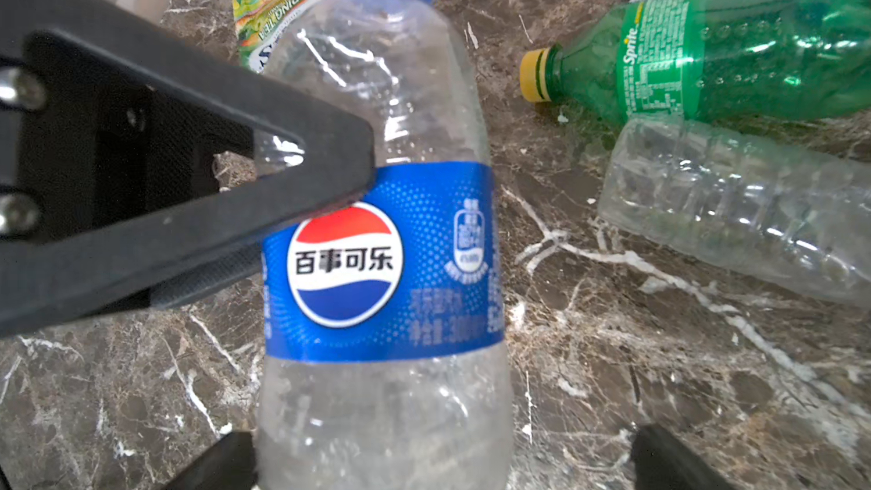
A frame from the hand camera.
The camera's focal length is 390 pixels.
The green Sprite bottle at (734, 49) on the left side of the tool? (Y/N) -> N
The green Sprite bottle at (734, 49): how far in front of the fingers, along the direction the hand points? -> 4.7 in
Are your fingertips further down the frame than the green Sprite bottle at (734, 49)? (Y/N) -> Y
